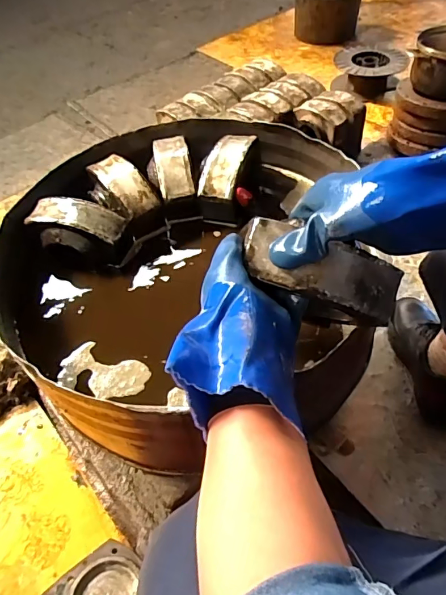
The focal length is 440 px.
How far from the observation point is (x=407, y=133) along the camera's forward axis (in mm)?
1245

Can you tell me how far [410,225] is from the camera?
13.96 inches

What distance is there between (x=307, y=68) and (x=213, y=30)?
0.615 meters

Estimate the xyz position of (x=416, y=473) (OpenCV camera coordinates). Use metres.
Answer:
(0.340, 0.308, 0.777)

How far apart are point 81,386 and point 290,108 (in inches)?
39.95

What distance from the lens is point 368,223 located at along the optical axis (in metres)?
0.362

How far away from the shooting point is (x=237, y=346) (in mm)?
319

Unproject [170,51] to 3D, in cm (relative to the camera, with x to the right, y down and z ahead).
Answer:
(-23.2, -108.9, 196.4)

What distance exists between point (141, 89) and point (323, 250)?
1.661m

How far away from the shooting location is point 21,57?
212.7 centimetres

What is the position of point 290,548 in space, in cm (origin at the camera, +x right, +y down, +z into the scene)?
(3.5, 13.2, 23.2)

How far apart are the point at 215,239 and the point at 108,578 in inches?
23.26

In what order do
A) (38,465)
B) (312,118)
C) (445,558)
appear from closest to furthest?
1. (445,558)
2. (38,465)
3. (312,118)

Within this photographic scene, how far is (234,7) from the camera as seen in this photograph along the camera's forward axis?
2133 mm

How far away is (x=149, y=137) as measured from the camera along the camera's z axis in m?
0.829

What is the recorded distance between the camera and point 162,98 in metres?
1.725

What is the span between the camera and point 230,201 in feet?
2.377

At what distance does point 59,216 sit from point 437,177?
0.551 m

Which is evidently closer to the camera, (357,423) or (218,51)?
(357,423)

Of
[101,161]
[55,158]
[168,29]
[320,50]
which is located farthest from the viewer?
[168,29]

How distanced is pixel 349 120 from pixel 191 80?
0.821 meters

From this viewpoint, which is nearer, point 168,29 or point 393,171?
point 393,171
